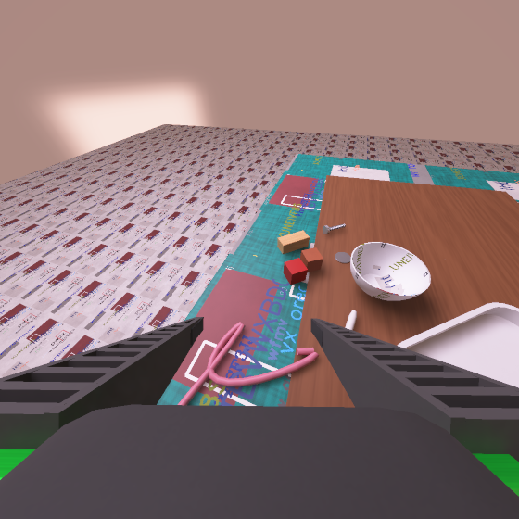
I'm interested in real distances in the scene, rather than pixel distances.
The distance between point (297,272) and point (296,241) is 6.2 cm.
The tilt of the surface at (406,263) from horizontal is 68°.
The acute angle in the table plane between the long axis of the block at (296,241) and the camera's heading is 70°.
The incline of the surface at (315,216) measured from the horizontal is 1°.
